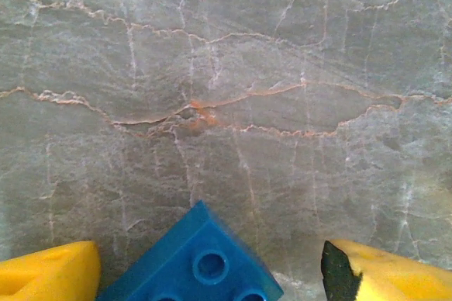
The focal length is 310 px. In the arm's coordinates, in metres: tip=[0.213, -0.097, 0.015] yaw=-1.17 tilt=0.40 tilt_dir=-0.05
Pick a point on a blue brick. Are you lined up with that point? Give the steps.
Blue brick: at (187, 286)
Spot straight below the gripper: (206, 256)
Error right in the image ≈ -0.008 m
Error up in the image ≈ 0.000 m
Image right, in the arm's axes = (cos(yaw), sin(yaw)) = (cos(-1.17), sin(-1.17)) = (0.390, -0.921)
Image up, in the arm's axes = (-sin(yaw), cos(yaw)) = (0.921, 0.390)
Move = error right × image right + error up × image up = -0.008 × (0.390, -0.921) + 0.000 × (0.921, 0.390) = (-0.003, 0.007) m
Target = tip + move = (0.213, -0.097) + (-0.003, 0.007) = (0.210, -0.090) m
Distance to move = √((-0.003)² + 0.007²) = 0.008 m
Lined up (within 0.02 m)? 0.008 < 0.02, so yes
